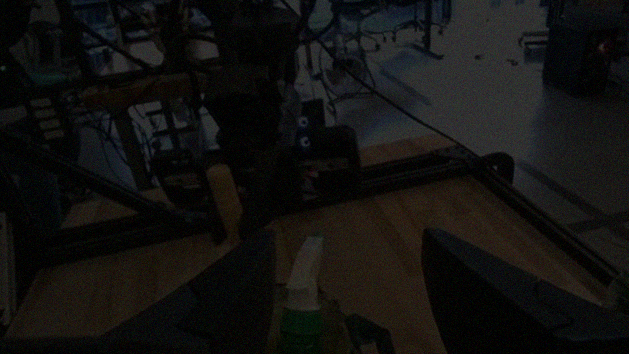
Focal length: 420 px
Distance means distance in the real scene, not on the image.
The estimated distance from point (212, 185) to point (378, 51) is 481 centimetres.
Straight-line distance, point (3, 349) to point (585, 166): 270 centimetres.
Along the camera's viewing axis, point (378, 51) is 482 centimetres out.
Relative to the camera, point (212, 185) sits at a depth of 30 centimetres.
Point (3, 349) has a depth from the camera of 3 centimetres.
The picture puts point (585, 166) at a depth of 228 centimetres.
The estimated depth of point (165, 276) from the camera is 60 centimetres.
